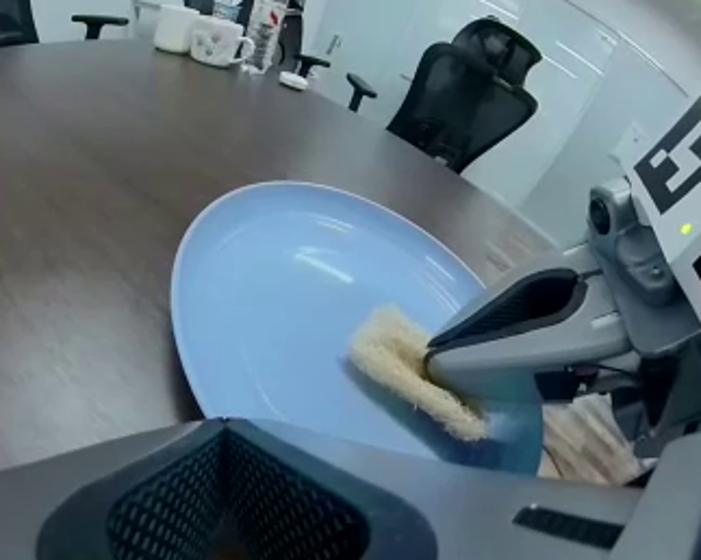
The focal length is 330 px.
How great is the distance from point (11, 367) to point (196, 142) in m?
0.288

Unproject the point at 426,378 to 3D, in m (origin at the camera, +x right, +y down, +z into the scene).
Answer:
(0.045, 0.056, 0.197)

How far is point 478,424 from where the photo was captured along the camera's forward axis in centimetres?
19.2

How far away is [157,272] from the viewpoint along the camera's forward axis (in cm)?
17.2

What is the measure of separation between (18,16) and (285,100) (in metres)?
1.429

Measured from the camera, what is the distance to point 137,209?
19.7 centimetres

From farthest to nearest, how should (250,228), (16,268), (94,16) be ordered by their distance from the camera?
(94,16) → (250,228) → (16,268)

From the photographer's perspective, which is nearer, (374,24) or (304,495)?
(304,495)

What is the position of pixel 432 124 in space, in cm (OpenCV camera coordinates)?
(37.5, -63.9, 137.7)

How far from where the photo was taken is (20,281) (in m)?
0.116

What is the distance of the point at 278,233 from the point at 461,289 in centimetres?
16.1

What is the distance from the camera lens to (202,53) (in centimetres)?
55.0

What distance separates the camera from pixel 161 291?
0.542ft

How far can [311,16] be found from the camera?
4027mm

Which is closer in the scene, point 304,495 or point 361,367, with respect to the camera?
point 304,495

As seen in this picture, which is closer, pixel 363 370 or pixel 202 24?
pixel 363 370

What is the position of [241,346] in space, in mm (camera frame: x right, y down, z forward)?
(-55, 36, 165)

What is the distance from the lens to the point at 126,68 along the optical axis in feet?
1.280

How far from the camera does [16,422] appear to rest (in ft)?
0.268

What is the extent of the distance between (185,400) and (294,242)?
0.478ft

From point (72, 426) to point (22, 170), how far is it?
0.701 ft

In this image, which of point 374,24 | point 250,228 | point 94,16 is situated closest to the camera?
point 250,228

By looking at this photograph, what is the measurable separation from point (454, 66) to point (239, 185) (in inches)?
49.41
